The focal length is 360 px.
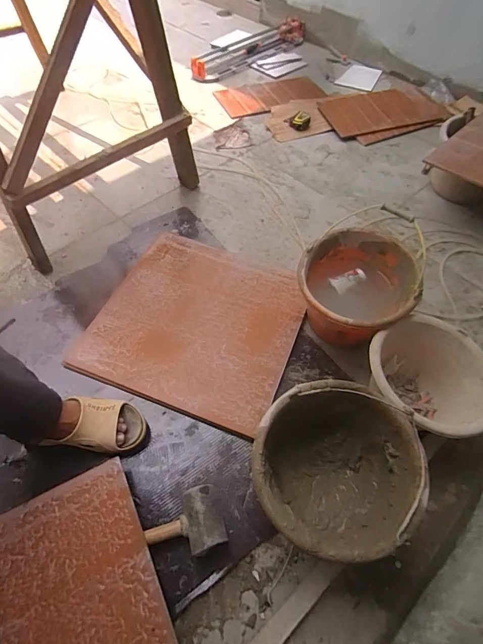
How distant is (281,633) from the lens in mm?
601

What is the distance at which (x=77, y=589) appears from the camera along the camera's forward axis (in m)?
0.603

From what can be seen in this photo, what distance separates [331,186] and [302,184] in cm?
10.4

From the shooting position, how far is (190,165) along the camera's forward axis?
121.9 cm

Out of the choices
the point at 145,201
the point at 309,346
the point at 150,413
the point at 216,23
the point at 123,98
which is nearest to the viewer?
the point at 150,413

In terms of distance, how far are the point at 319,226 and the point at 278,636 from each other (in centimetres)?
103.2

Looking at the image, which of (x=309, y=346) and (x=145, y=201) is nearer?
(x=309, y=346)

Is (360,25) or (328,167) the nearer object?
(328,167)

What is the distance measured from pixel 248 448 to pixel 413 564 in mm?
370

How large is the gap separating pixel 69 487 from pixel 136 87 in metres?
1.722

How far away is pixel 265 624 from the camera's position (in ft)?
2.007

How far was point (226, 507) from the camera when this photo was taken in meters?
0.709

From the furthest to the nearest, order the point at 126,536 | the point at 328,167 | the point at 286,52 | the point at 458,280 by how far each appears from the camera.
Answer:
the point at 286,52
the point at 328,167
the point at 458,280
the point at 126,536

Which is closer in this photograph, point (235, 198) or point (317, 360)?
point (317, 360)

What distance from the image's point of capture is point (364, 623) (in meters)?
0.620

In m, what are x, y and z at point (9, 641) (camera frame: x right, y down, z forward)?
(-0.365, 0.503, 0.570)

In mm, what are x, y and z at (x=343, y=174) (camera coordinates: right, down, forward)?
(379, -546, 1344)

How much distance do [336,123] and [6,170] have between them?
1247mm

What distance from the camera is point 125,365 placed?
0.857 metres

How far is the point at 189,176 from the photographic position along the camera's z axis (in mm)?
1228

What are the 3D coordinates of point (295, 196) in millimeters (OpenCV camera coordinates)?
(191, -444, 1286)

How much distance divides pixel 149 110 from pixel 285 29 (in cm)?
103.1

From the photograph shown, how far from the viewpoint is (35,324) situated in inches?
36.52
